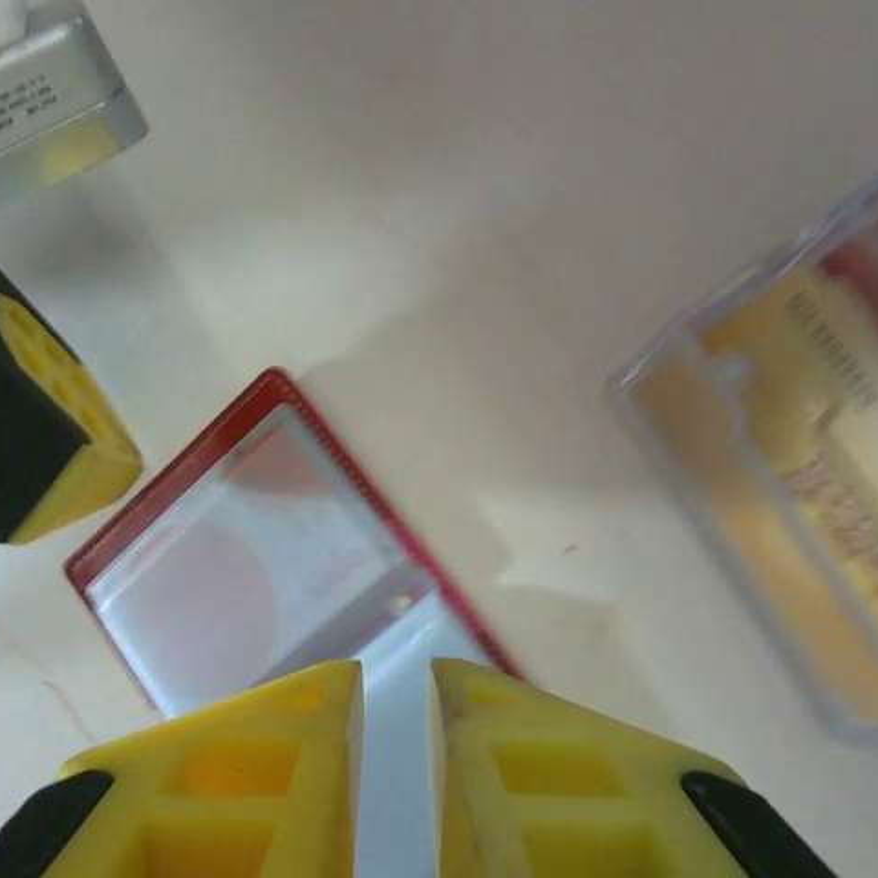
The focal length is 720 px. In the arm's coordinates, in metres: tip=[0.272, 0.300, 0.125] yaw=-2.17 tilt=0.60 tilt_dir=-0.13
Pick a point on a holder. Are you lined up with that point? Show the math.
Holder: at (262, 547)
Where the gripper would land, going straight down: (508, 584)
Offset right in the image ≈ -0.072 m
Offset up in the image ≈ 0.008 m
Image right, in the arm's axes = (cos(yaw), sin(yaw)) = (cos(-2.17), sin(-2.17)) = (-0.564, -0.826)
Image up, in the arm's axes = (-sin(yaw), cos(yaw)) = (0.826, -0.564)
Move = offset right × image right + offset up × image up = -0.072 × (-0.564, -0.826) + 0.008 × (0.826, -0.564) = (0.047, 0.055) m
New position = tip + move = (0.272, 0.300) + (0.047, 0.055) = (0.319, 0.355) m
Length of the move = √(0.047² + 0.055²) = 0.072 m
Lined up (within 0.02 m)? 0.072 ≥ 0.02, so no
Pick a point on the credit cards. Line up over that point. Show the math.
Credit cards: at (829, 492)
Where the gripper would land, going straight down: (508, 584)
Offset right in the image ≈ 0.070 m
Offset up in the image ≈ 0.026 m
Image right, in the arm's axes = (cos(yaw), sin(yaw)) = (cos(-2.17), sin(-2.17)) = (-0.564, -0.826)
Image up, in the arm's axes = (-sin(yaw), cos(yaw)) = (0.826, -0.564)
Move = offset right × image right + offset up × image up = 0.070 × (-0.564, -0.826) + 0.026 × (0.826, -0.564) = (-0.018, -0.072) m
New position = tip + move = (0.272, 0.300) + (-0.018, -0.072) = (0.254, 0.228) m
Length of the move = √((-0.018)² + (-0.072)²) = 0.074 m
Lined up already (within 0.02 m)? 0.074 ≥ 0.02, so no
